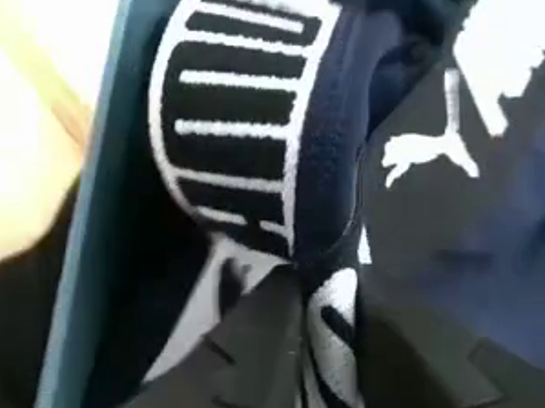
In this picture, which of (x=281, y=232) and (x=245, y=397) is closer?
(x=245, y=397)

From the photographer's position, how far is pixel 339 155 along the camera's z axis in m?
0.096

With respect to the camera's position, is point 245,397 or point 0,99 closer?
point 245,397

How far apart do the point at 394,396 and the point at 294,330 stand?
0.018 m

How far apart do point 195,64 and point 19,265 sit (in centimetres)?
16.0

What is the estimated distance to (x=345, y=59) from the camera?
3.94 inches

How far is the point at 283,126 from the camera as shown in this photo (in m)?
0.098

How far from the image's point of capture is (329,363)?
0.090 metres

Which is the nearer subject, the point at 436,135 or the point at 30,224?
the point at 436,135

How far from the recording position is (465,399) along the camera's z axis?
0.062m

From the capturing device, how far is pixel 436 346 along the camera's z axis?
2.88 inches

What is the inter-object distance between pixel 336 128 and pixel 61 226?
0.563 feet

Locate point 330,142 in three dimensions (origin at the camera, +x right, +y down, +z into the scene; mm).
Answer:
(9, -10, 96)

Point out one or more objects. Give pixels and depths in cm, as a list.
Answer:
- striped cloth (246,108): 10.0 cm

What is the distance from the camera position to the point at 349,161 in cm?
9.7

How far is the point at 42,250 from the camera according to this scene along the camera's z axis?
23.4 cm

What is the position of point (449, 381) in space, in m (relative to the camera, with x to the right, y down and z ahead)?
(0.020, 0.020, 0.066)
